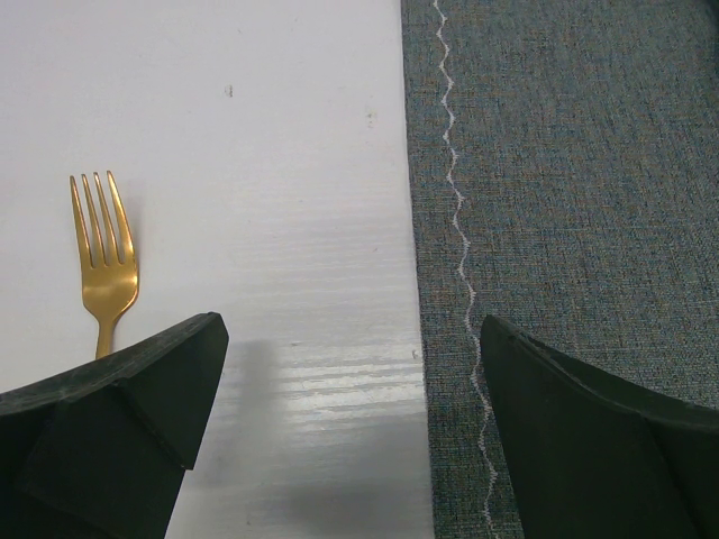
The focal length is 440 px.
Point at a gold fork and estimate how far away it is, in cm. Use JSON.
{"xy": [110, 277], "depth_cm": 19.5}
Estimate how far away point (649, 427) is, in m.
0.061
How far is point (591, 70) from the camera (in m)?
0.226
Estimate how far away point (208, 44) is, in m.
0.246
